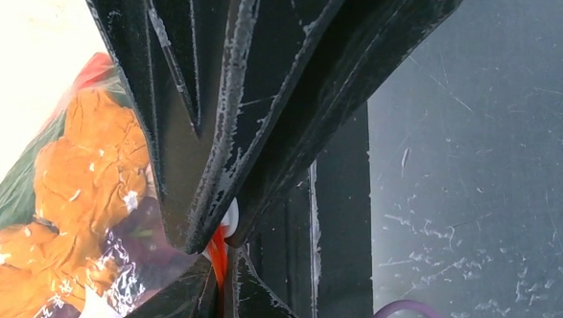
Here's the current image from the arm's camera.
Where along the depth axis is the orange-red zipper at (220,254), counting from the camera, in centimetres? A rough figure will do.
12

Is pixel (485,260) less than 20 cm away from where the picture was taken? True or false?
false

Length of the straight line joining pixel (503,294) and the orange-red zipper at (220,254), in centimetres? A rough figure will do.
33

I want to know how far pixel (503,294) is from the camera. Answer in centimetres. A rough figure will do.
36

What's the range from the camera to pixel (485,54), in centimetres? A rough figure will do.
38

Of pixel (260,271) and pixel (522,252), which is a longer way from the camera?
pixel (522,252)

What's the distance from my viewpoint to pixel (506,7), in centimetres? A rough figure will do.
39

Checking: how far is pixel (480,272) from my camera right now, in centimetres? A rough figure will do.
36

